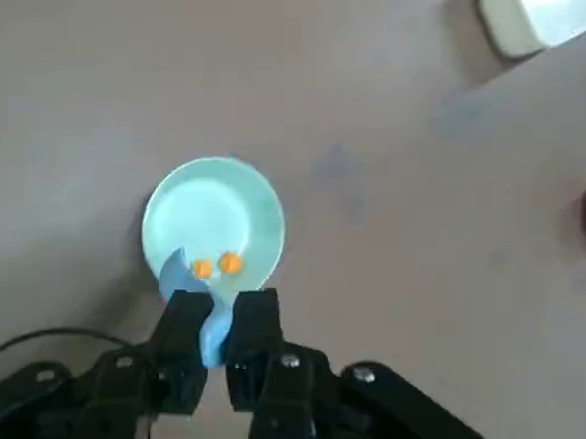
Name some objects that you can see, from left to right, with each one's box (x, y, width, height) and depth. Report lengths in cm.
1. light green bowl: [142, 157, 144, 146], 39.2 cm
2. orange food piece: [193, 259, 19, 20], 38.0 cm
3. orange food piece: [218, 252, 26, 23], 38.6 cm

